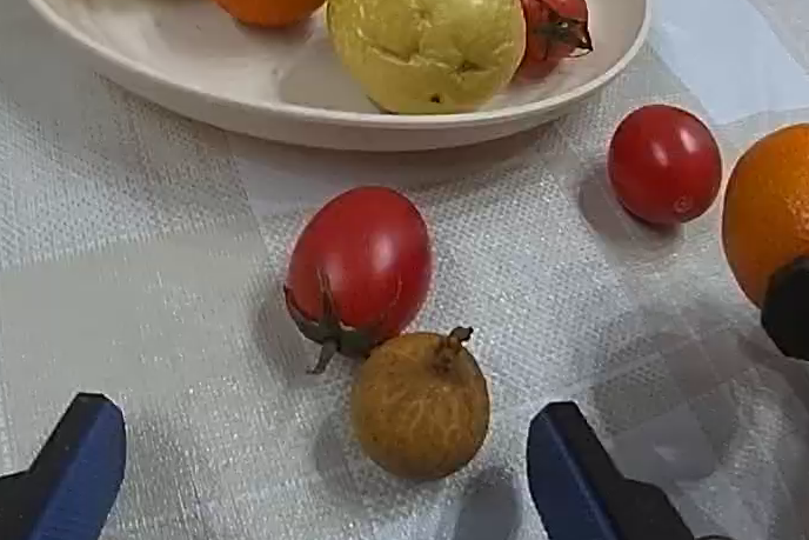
When you look at this photo, can you tell me which of the two, the small brown fruit at pixel <416, 407> or the plate at pixel <162, 41>, is positioned farther away from the camera that took it?
Options: the small brown fruit | the plate
the plate
Give me the depth of the tomato at pixel <666, 158>.
Options: 6 inches | 11 inches | 4 inches
6 inches
Does the small brown fruit at pixel <416, 407> measure less than 0.4 inches from side to side?
Options: Yes | No
No
